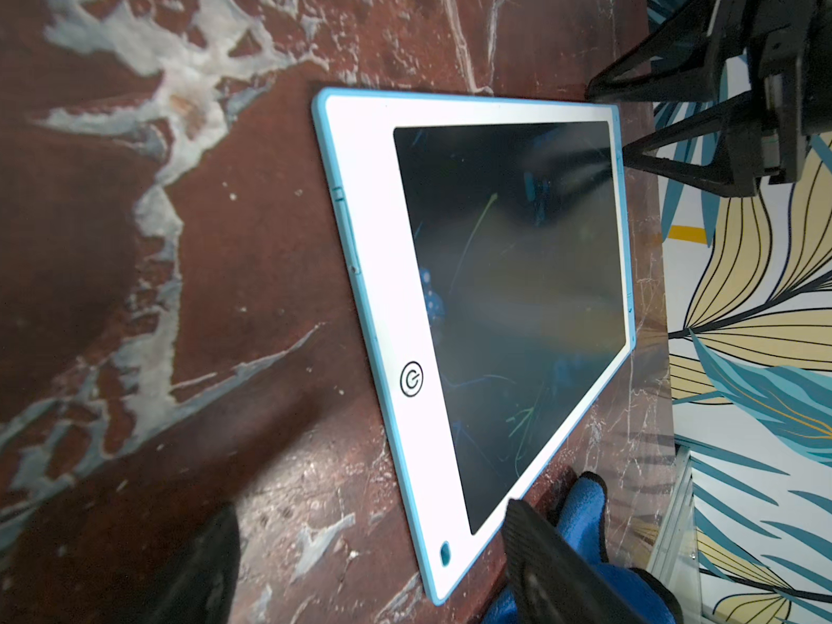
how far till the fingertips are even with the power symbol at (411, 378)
Roughly 5.0 centimetres ahead of the tips.
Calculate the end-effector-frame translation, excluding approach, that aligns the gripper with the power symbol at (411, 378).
Adjust 1.5 centimetres right and 0.6 centimetres up.
